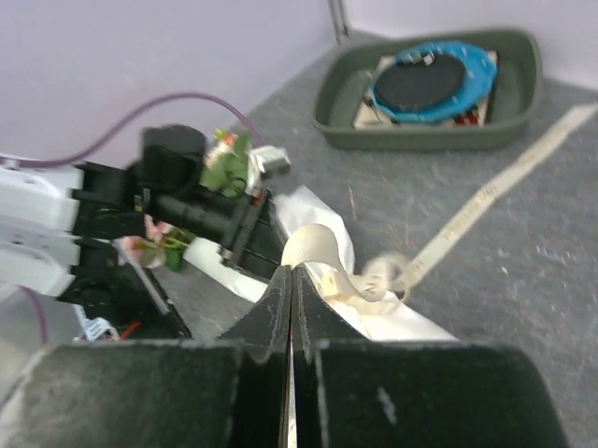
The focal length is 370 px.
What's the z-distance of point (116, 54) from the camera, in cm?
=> Maybe 65.7 cm.
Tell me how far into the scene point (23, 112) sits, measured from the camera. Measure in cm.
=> Estimated at 61.6 cm.
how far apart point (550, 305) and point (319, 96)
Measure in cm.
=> It's about 48.6 cm.
